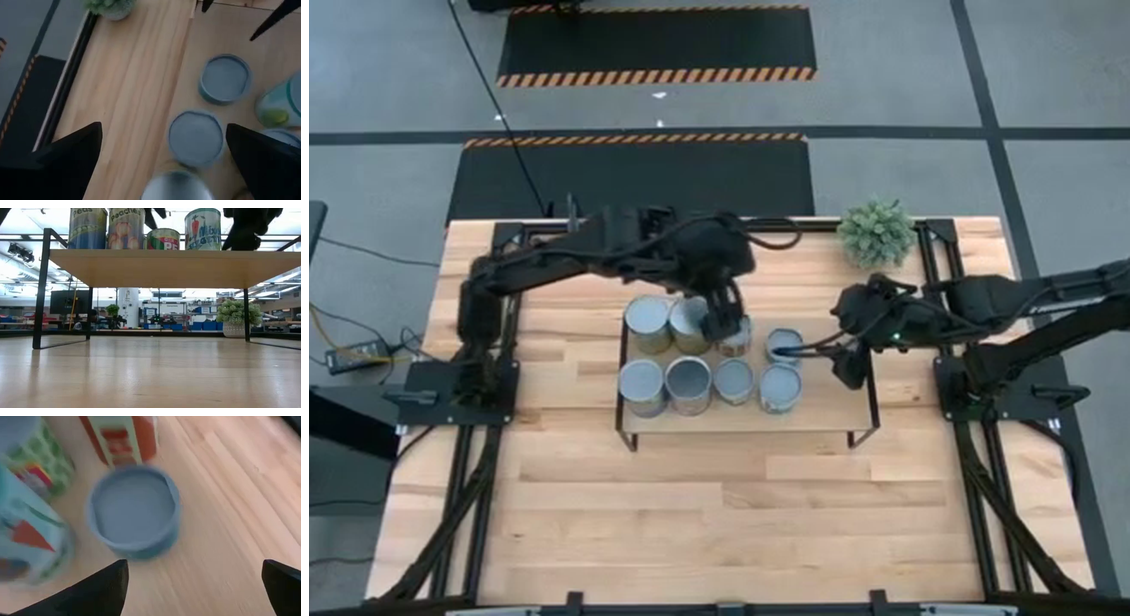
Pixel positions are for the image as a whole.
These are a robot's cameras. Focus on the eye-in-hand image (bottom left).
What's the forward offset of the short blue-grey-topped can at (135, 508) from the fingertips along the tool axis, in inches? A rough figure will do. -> 2
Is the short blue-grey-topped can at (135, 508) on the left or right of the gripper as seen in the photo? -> left
